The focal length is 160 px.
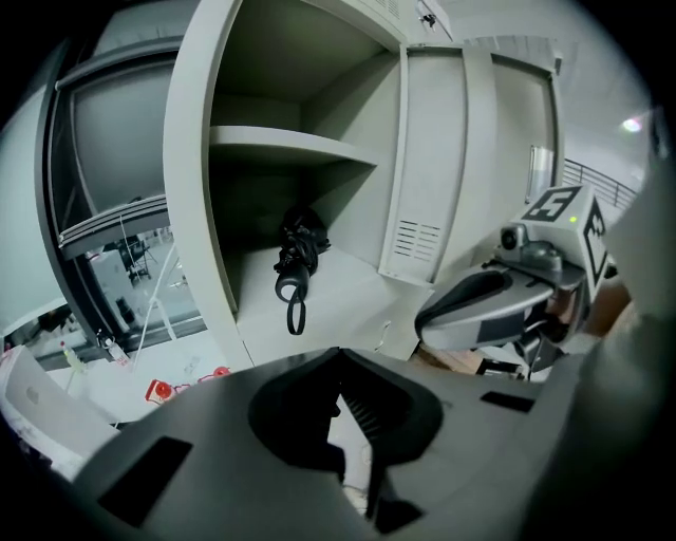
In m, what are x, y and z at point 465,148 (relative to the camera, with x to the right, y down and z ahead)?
(0.180, -0.173, 0.156)

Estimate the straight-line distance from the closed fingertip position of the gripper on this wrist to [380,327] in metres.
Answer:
0.321

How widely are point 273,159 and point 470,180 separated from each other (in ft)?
1.066

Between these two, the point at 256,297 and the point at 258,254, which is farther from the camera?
the point at 258,254

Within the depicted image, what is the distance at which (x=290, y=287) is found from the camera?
0.181m

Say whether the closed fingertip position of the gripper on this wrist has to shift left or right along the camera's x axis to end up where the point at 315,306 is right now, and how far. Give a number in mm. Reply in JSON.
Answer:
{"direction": "left", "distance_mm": 40}

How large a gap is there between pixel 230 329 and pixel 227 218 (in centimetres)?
40.8

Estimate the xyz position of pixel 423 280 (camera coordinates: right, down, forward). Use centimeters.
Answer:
(15.0, 1.8, 26.2)

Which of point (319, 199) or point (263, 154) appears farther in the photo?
point (319, 199)

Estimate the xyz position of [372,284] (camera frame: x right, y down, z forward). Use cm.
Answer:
(6.3, 2.6, 28.7)

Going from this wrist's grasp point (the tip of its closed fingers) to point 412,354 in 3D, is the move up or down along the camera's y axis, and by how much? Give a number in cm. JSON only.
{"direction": "down", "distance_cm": 51.6}

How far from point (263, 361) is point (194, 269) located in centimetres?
16.2

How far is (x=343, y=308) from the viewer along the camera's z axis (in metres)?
0.263

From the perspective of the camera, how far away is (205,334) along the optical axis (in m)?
0.723

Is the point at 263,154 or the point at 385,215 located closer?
the point at 263,154

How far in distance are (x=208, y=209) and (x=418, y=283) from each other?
0.306 metres

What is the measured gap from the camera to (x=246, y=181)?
0.411 metres

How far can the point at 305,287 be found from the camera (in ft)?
0.630

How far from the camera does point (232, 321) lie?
152 millimetres

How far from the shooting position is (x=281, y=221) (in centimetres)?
52.6

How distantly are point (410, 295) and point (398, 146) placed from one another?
371 mm

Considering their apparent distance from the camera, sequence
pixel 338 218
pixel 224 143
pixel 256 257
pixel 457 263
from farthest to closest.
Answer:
1. pixel 338 218
2. pixel 256 257
3. pixel 457 263
4. pixel 224 143

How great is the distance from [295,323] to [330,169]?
36.3 centimetres

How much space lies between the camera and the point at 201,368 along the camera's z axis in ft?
1.659

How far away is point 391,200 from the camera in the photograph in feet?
0.836

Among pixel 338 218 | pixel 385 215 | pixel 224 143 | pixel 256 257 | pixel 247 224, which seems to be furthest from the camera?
pixel 247 224

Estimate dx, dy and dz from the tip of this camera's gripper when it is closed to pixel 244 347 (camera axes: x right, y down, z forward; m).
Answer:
(-0.125, 0.043, 0.063)
